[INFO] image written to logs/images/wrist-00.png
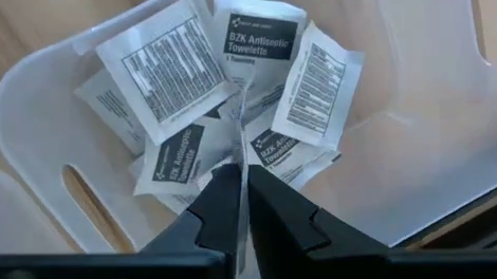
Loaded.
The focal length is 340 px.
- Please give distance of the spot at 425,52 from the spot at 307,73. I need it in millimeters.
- 98 millimeters
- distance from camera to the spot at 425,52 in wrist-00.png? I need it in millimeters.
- 226 millimeters
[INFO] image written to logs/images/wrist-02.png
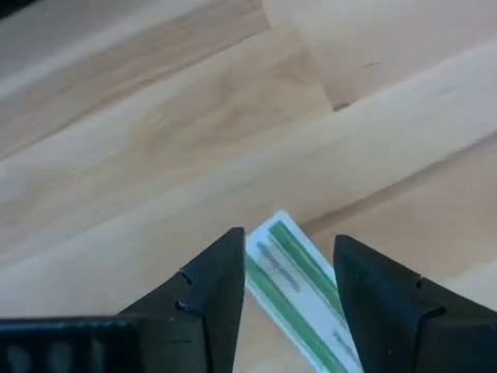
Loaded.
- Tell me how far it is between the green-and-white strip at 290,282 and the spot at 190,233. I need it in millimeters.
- 49 millimeters
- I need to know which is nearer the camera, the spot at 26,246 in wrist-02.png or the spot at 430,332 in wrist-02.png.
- the spot at 430,332 in wrist-02.png
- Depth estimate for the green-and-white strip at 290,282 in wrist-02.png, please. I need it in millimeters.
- 147 millimeters
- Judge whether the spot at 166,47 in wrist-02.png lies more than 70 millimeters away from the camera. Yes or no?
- yes
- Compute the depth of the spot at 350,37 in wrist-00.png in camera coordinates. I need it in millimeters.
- 207 millimeters
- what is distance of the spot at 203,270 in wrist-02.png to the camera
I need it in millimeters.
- 79 millimeters
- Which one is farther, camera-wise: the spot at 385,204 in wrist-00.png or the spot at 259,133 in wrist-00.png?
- the spot at 385,204 in wrist-00.png
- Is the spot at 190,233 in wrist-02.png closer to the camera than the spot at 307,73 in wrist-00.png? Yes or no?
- yes
